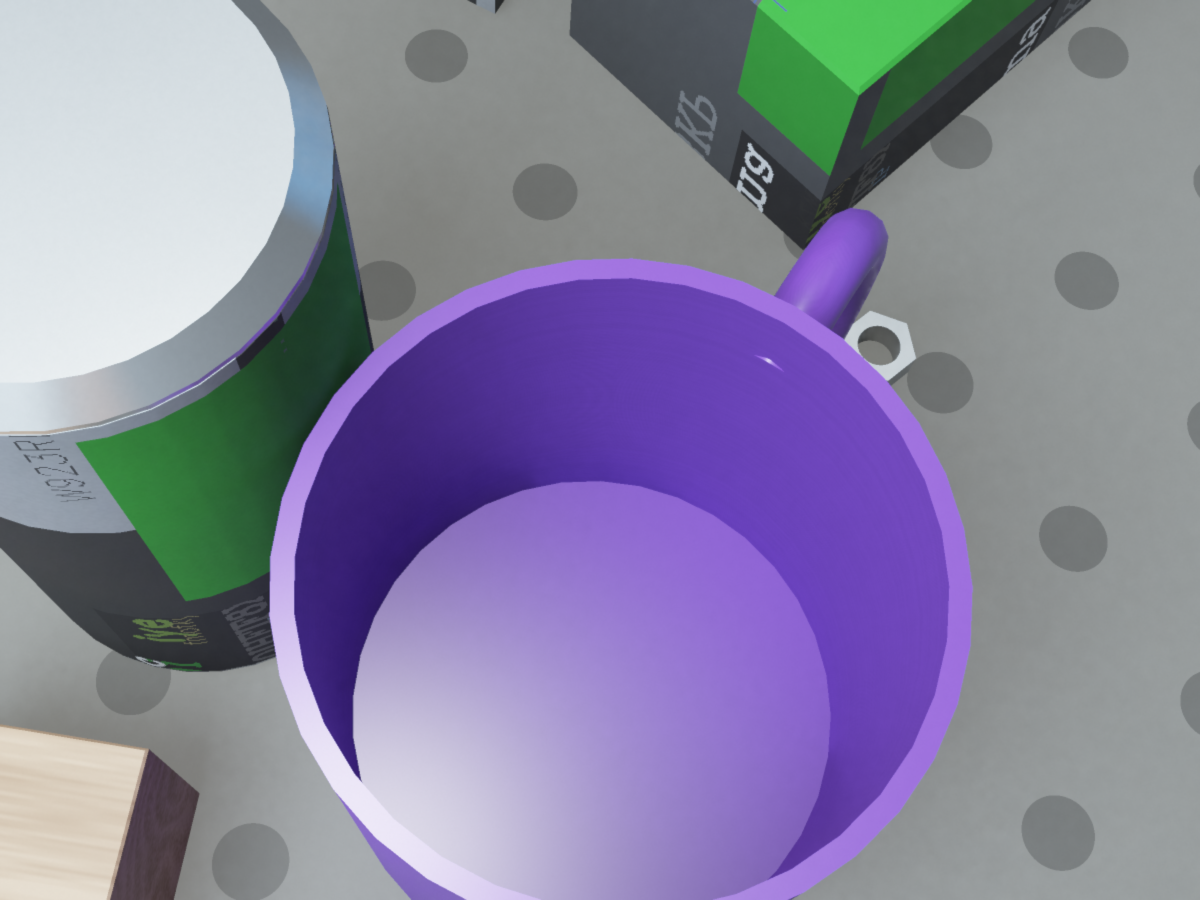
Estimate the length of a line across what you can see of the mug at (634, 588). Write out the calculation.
Real span ≈ 8.9 cm
Edges: (276, 656), (963, 527)
Span in pixels = √((963 − 276)² + (656 − 527)²) = 699 px
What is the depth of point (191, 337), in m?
0.175
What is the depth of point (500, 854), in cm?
27.2
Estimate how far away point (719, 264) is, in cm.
31.8
